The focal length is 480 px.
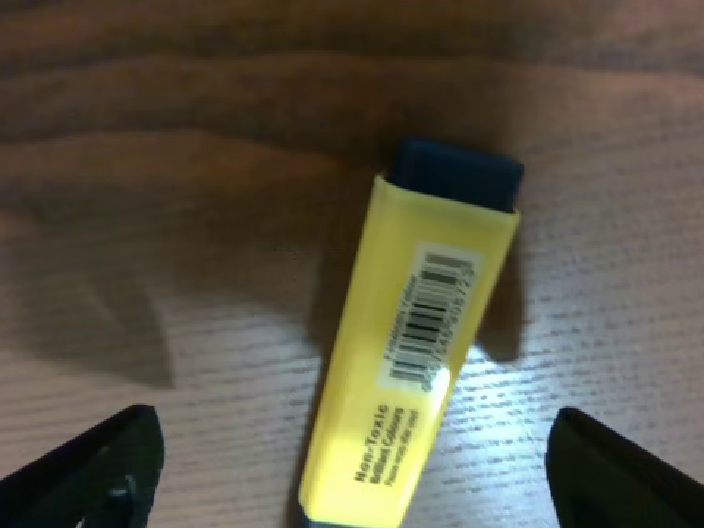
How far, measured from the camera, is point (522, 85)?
84 millimetres

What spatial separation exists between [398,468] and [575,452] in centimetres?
3.4

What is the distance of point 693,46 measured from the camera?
0.082 meters

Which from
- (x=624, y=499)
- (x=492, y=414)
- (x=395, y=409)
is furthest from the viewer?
(x=492, y=414)

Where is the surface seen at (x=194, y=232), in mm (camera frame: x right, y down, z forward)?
(-31, -6, 93)

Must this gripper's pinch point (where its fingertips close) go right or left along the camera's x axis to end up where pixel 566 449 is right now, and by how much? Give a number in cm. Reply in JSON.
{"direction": "right", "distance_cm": 4.1}

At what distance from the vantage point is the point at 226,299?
99 mm

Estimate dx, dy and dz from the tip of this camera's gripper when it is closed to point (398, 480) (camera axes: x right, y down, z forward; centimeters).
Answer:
(1.1, 1.1, 0.3)

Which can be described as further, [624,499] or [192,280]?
[192,280]

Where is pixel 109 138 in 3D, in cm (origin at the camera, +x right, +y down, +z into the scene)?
(-4.4, -2.3, 8.5)

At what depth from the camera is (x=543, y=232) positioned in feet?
0.312

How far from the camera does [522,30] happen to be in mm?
80

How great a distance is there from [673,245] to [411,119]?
2.39 inches

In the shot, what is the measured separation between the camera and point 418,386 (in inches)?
3.54

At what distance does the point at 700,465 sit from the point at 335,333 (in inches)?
4.02

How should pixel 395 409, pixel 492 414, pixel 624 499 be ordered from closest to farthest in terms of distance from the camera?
pixel 624 499, pixel 395 409, pixel 492 414

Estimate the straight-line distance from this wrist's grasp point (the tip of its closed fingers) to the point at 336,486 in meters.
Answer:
0.013

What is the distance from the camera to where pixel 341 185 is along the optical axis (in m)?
0.090

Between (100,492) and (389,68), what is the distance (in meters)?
0.085

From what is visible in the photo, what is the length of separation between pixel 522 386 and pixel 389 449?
0.036m

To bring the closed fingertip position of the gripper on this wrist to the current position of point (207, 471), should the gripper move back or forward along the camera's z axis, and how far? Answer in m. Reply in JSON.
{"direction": "forward", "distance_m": 0.022}

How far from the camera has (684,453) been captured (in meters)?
0.120

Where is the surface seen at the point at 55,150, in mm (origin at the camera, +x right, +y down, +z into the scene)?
(-54, -21, 86)

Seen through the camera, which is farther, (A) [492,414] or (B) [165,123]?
(A) [492,414]

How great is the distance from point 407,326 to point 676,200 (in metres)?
0.060

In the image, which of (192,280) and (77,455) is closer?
(77,455)

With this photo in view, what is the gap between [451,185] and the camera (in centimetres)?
7.7
